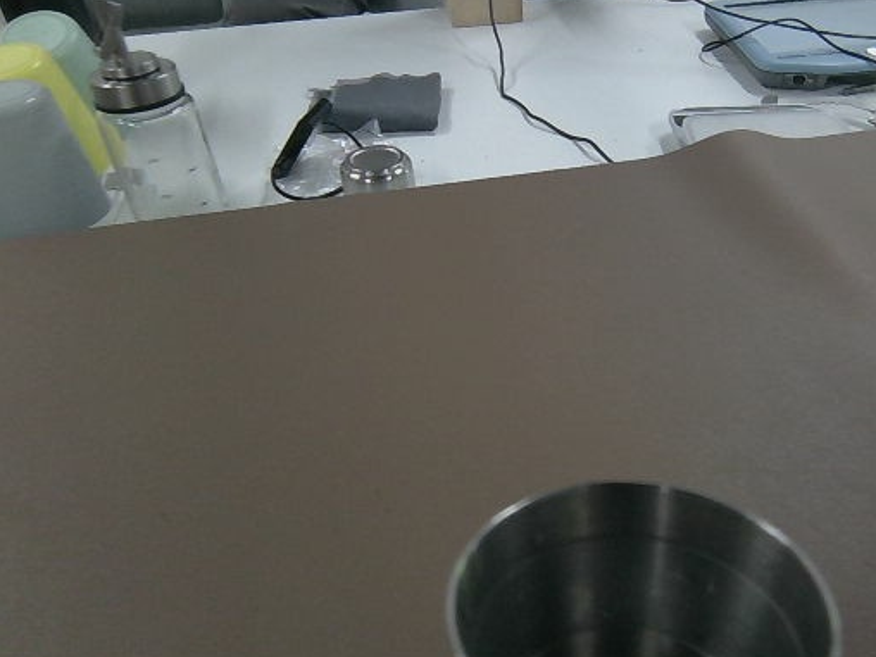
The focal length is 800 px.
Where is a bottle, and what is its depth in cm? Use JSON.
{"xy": [166, 175], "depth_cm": 48.7}
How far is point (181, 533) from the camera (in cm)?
28.5
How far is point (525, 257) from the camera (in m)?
0.421
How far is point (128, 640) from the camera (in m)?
0.253
